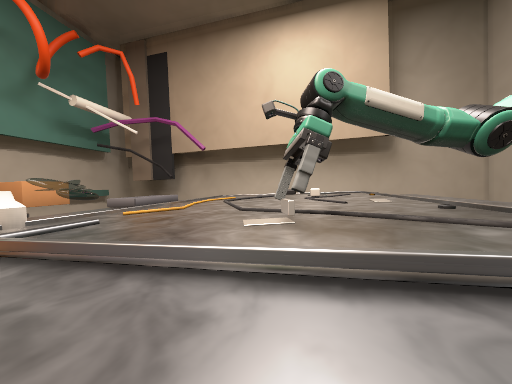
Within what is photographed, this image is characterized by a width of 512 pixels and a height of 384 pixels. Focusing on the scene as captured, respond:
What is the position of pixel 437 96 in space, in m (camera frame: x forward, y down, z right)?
(2.243, -1.077, 2.047)

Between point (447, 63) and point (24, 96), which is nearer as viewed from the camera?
point (24, 96)

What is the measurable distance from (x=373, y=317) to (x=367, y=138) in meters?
2.725

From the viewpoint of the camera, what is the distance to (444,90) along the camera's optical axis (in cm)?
222.6

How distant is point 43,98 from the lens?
79.90 inches

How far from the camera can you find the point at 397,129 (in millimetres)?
407

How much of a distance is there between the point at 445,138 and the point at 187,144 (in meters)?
2.645

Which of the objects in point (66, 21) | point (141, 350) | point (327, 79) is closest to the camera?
point (141, 350)

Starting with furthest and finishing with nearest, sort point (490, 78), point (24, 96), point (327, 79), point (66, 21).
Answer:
point (66, 21), point (490, 78), point (24, 96), point (327, 79)

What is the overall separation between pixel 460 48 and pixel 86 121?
14.372 feet

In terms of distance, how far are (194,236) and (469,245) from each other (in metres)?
0.305

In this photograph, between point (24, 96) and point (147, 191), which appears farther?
point (147, 191)

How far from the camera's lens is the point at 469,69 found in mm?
2169

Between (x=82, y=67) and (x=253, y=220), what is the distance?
3.313m

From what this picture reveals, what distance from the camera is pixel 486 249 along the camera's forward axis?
0.182 meters

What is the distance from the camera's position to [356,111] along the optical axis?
0.383 metres

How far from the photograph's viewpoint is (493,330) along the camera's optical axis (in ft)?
0.366

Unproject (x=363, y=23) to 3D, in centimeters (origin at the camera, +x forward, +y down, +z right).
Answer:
(213.4, -180.8, 115.4)

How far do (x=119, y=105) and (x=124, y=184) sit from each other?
122.6 centimetres

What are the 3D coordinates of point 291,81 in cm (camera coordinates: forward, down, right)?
(232.2, -129.1, 41.5)

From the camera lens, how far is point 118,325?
0.128m

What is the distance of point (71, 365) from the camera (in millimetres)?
99

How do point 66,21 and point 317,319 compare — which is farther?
point 66,21
